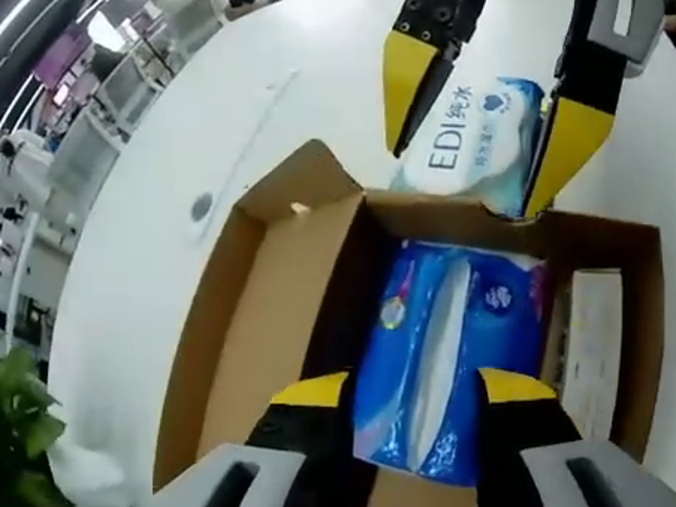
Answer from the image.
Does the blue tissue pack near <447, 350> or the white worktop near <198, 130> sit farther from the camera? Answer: The white worktop is more distant.
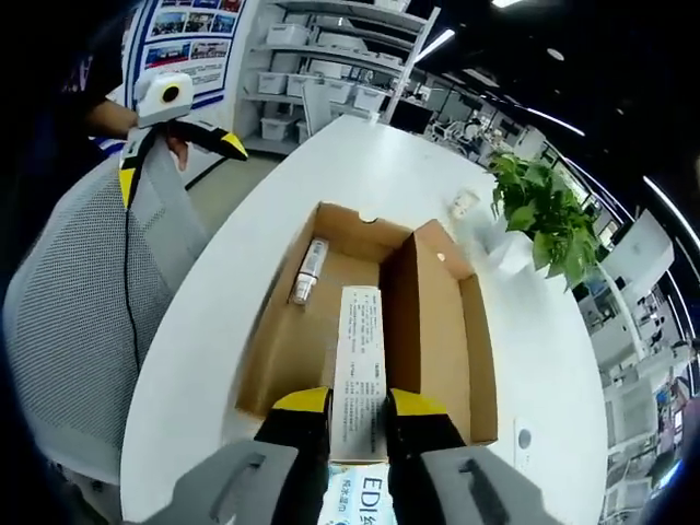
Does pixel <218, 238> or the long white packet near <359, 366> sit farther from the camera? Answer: Pixel <218, 238> is more distant.
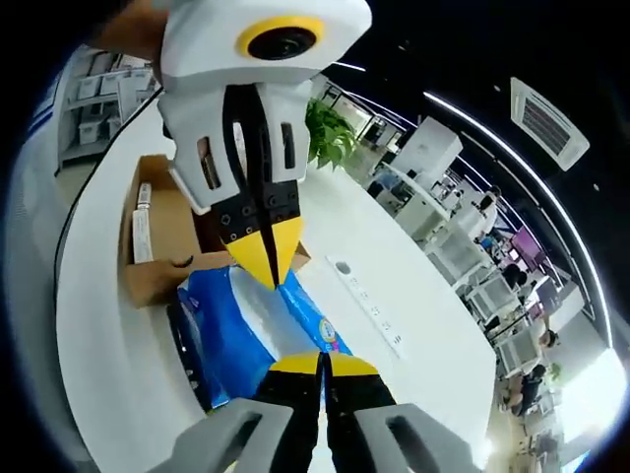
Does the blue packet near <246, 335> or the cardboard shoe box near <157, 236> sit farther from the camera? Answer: The cardboard shoe box is more distant.
